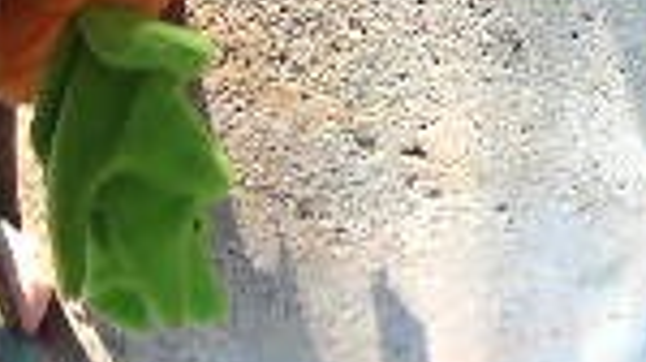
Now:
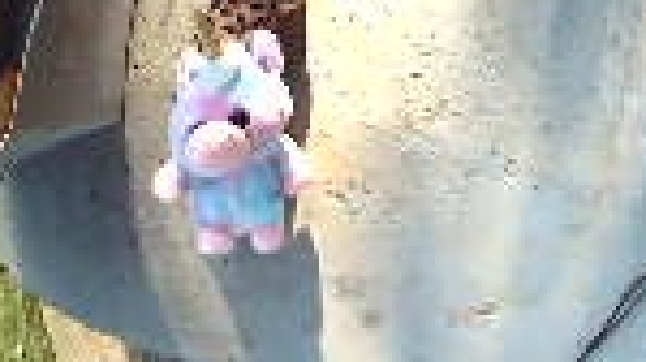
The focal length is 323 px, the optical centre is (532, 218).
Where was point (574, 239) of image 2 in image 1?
[606, 292]
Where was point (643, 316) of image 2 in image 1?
out of view
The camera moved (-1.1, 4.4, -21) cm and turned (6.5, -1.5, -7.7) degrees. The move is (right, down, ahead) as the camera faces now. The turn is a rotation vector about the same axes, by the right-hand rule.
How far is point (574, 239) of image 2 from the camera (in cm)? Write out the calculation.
In image 1: (606, 292)
Lens distortion: small
Corrected for the turn = (606, 292) rotated by (-6.5, 1.5, 7.7) degrees = (604, 343)
Disparity in y = 343 − 239 = 104 px
Pixels from centre = 343 − 218 = 125 px
Depth = (focal length × move down − pixels from centre × move ahead) ÷ disparity = (323 × 4.4 − 125 × (-21)) ÷ 104 = (1421.2 − (-2625)) ÷ 104 = 4046.2 ÷ 104 = 38.9 cm
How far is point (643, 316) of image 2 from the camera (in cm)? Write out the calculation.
In image 1: out of view, so can't triangulate
Depth by eye ≈ 49.5 cm
